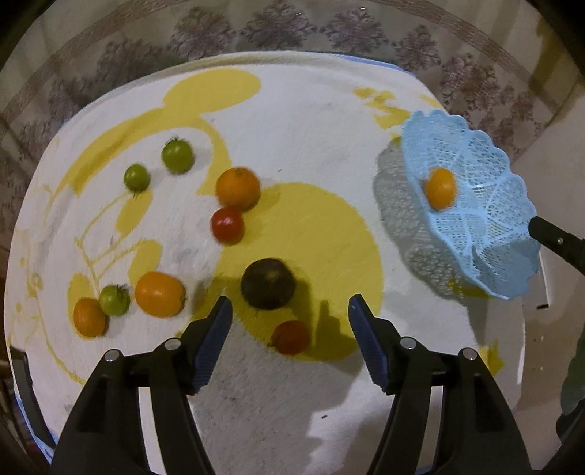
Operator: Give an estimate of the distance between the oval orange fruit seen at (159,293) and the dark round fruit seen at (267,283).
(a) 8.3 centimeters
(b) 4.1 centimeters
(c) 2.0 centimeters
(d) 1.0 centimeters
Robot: (a) 8.3 centimeters
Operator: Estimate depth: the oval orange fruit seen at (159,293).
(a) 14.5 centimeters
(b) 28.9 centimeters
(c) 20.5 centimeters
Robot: (a) 14.5 centimeters
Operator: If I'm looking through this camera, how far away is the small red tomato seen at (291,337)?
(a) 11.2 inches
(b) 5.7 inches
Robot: (b) 5.7 inches
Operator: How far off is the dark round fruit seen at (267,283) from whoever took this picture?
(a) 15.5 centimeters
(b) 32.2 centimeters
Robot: (a) 15.5 centimeters
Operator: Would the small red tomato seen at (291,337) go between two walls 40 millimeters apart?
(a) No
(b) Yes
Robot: (b) Yes
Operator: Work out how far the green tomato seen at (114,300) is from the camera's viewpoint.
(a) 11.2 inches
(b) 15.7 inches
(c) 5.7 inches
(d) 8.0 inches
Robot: (c) 5.7 inches
